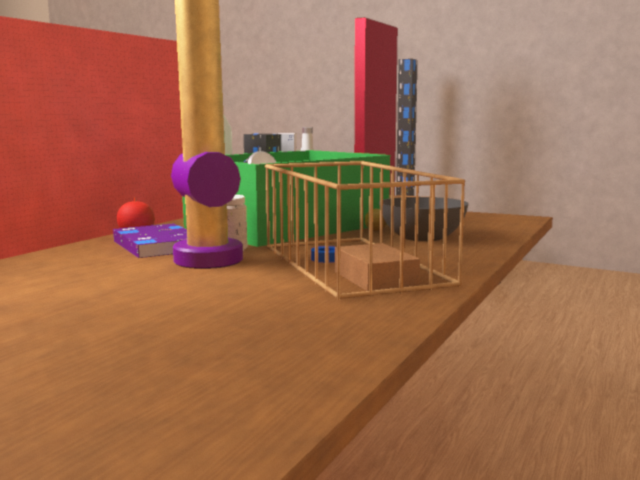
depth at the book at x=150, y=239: 1.30 m
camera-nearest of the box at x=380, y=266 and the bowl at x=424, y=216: The box
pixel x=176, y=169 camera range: 1.19 m
